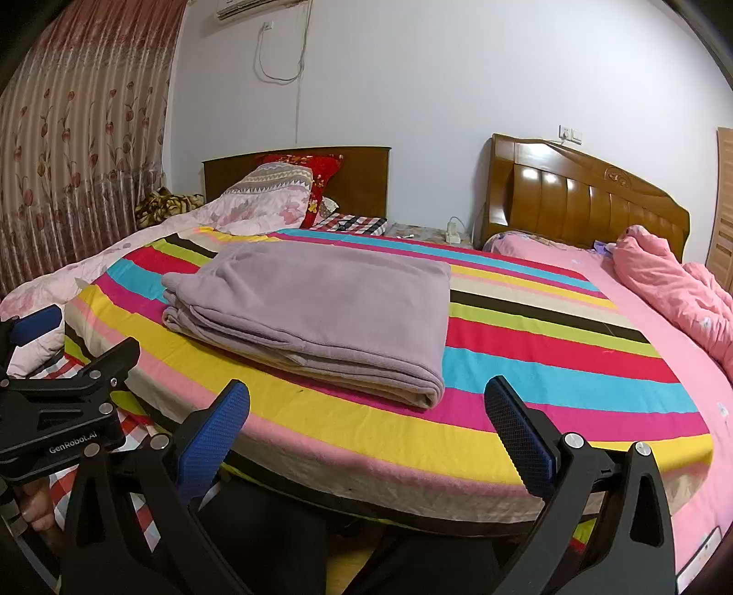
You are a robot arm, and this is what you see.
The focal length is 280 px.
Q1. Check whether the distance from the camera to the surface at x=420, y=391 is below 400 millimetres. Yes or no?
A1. yes

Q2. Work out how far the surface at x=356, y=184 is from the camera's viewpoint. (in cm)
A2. 166.0 centimetres

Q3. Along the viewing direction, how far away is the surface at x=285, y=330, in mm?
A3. 219 millimetres

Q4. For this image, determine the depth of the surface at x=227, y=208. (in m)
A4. 1.400 metres

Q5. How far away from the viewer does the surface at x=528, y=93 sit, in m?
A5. 1.151 metres

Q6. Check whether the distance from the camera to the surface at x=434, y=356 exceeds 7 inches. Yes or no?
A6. yes

